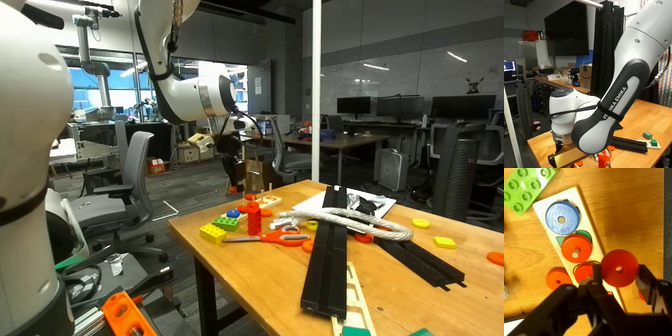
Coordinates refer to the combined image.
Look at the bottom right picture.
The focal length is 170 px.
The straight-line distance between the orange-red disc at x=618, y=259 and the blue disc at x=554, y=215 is 3 in.
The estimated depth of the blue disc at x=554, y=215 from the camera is 7 in.
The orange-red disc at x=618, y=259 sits 6 in from the camera.
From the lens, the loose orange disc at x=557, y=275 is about 9 in away.
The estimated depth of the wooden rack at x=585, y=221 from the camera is 8 in.
